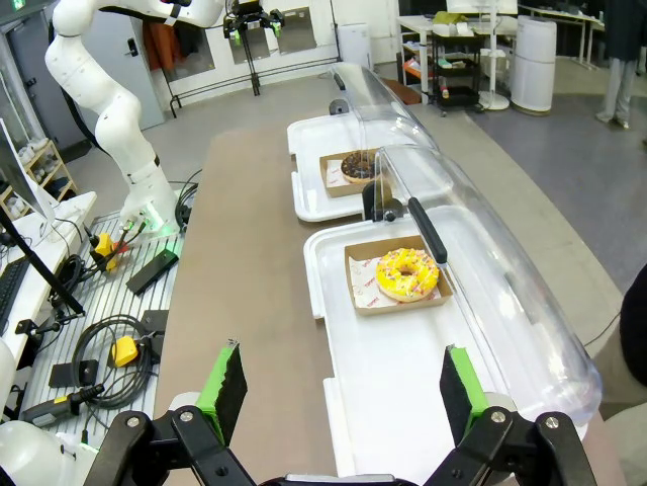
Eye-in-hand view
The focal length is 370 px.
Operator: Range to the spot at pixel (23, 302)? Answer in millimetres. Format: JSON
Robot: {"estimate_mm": 794}
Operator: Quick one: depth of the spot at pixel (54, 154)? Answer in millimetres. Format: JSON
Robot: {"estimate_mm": 2709}
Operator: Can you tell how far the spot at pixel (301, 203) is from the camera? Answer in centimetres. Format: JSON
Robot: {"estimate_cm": 71.0}
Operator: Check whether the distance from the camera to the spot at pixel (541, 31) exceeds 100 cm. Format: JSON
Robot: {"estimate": true}
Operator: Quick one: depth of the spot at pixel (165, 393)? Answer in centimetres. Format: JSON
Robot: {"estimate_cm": 47.9}
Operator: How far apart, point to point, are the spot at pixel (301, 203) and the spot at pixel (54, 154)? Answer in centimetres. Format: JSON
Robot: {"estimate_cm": 331.1}
